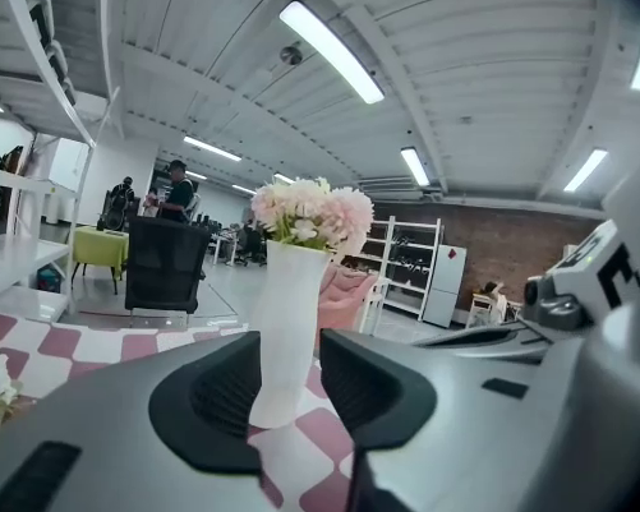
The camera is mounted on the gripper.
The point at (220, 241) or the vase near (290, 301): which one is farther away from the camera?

point at (220, 241)

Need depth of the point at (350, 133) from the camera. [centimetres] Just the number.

278.5

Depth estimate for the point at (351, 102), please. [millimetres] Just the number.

2053

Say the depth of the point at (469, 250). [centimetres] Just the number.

369.5

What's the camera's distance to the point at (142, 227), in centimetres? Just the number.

78.1

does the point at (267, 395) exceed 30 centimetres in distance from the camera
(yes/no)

no

